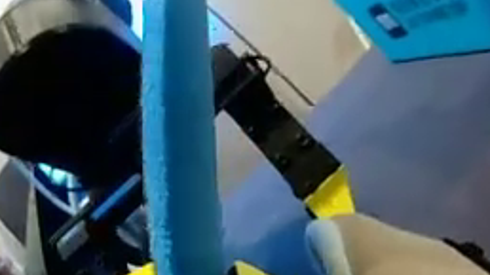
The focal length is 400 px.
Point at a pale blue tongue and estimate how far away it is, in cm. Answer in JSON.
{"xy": [179, 86], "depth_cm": 9.3}
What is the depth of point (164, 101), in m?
0.09
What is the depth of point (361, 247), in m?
0.10
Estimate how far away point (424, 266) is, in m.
0.09
